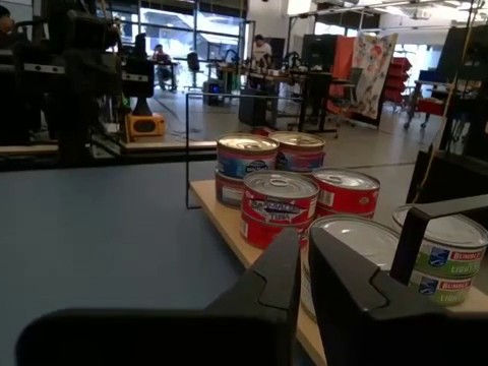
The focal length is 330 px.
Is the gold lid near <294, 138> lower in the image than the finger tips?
no
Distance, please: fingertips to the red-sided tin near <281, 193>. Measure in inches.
approximately 9.1 in
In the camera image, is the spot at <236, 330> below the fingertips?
yes
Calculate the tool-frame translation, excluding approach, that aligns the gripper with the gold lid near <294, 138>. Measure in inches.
right: 0.9 in; down: 2.1 in
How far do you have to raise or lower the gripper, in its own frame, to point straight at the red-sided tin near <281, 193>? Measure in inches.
down: 2.8 in
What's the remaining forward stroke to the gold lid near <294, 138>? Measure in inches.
approximately 15.7 in
